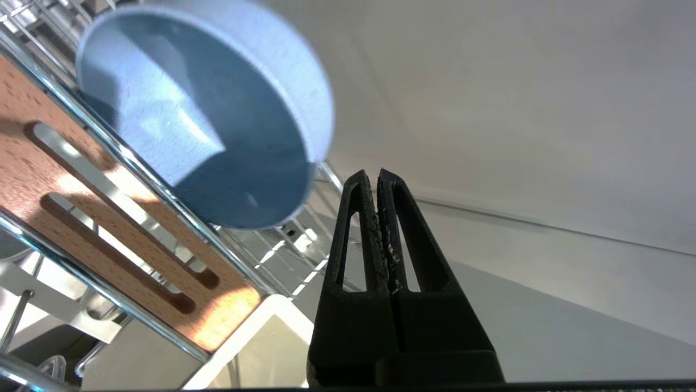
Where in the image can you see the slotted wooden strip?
(108, 218)

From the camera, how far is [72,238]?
153 millimetres

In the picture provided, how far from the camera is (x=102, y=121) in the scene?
154 millimetres

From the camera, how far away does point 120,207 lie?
16.2 centimetres

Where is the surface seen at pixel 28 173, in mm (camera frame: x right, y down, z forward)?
(-130, -12, 142)

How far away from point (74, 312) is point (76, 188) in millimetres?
113

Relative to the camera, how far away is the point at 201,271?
0.187 m

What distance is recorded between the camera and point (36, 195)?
5.69 inches

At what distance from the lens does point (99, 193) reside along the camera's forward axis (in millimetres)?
157

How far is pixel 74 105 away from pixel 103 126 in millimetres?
13

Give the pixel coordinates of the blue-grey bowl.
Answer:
[206, 120]

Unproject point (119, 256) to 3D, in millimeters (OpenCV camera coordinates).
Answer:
(-107, 26, 165)

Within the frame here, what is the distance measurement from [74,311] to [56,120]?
0.136m

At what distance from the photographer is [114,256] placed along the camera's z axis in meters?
0.163

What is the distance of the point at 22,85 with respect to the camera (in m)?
0.137
